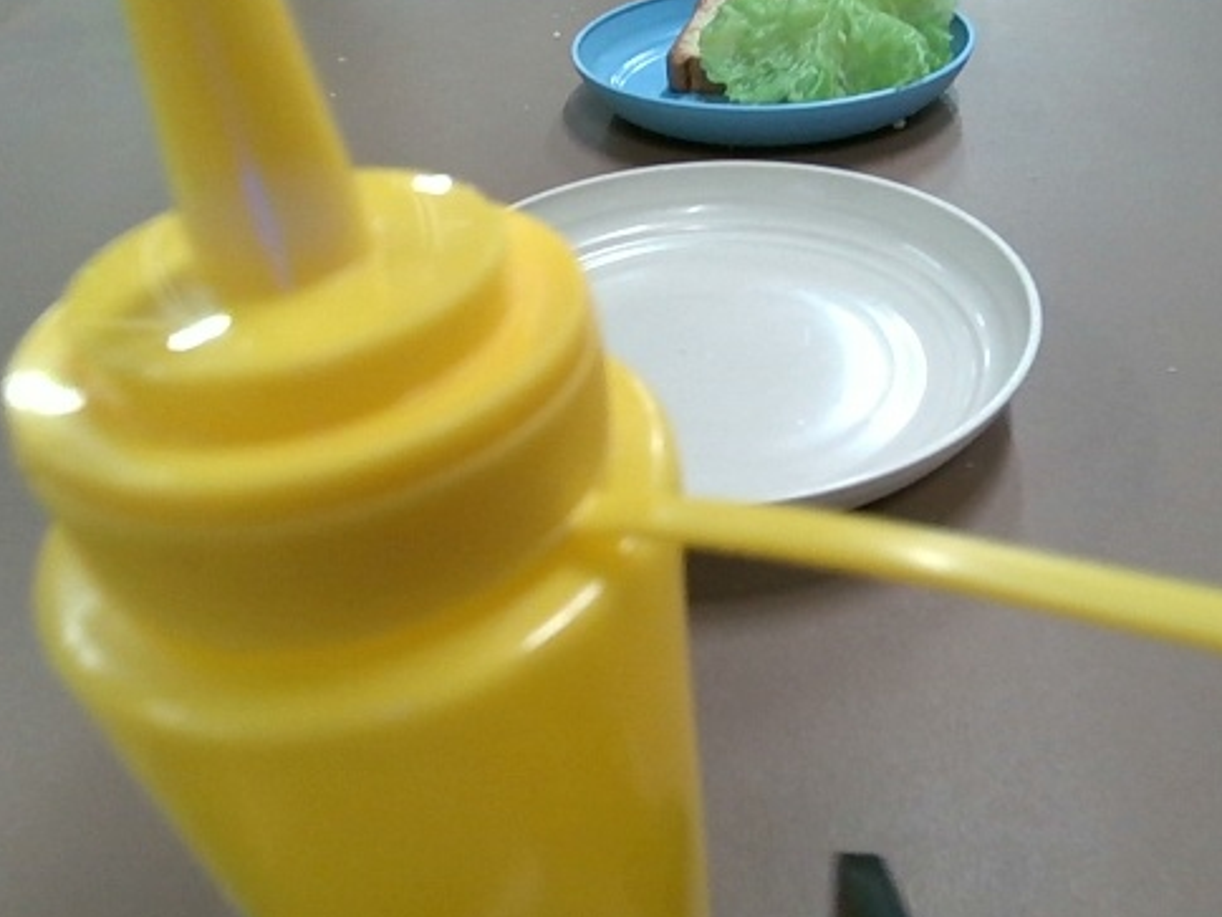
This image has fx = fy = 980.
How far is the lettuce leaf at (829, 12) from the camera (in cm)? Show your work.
Physical size ≈ 11.3 cm
Edges: (718, 12), (950, 12)
Apparent size = 950 - 718 = 232 px
Distance = focal length × physical size / apparent size = 980 × 11.3 / 232 = 47.7 cm
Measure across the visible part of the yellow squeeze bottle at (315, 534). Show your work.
Physical size ≈ 3.5 cm
Edges: (44, 554), (578, 515)
Apparent size = √((578 - 44)² + (554 - 515)²) = 535 px
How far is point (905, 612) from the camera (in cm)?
23.7
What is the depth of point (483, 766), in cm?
6.4
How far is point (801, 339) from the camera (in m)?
0.317
